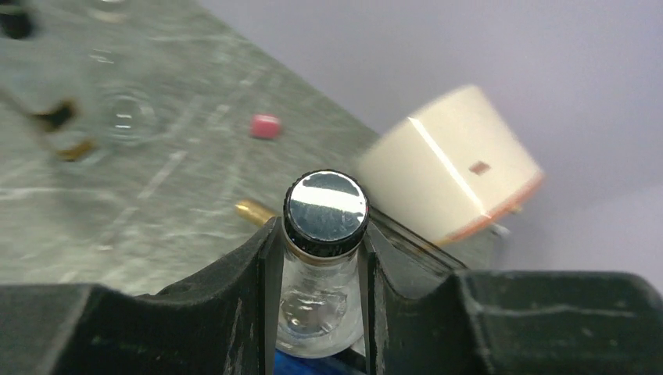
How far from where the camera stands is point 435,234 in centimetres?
47.4

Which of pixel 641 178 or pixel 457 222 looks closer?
pixel 457 222

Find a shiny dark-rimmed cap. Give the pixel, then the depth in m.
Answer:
[326, 204], 0.107 m

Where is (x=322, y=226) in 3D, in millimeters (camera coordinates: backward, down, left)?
(-104, 12, 5)

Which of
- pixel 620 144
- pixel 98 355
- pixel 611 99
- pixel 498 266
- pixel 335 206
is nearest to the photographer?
pixel 98 355

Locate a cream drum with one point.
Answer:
[453, 156]

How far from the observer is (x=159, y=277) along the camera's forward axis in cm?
45.5

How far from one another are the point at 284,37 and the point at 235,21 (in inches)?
4.11

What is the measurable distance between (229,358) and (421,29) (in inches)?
22.02

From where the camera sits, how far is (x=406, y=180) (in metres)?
0.481

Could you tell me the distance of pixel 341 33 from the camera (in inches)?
23.19

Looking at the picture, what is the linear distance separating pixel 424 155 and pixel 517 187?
5.04 inches

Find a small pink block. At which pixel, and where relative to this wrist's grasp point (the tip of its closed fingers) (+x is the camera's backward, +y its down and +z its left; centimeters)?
(265, 125), offset (-41.4, -11.9, 11.4)

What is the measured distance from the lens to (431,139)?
1.494ft

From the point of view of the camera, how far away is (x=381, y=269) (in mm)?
88

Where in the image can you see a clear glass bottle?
(321, 290)

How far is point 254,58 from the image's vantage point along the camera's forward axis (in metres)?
0.659

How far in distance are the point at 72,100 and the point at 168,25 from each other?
0.331m

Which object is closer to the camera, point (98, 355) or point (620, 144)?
point (98, 355)

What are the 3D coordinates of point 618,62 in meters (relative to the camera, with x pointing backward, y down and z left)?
(-0.452, -0.167, -0.379)

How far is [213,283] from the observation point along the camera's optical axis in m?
0.079
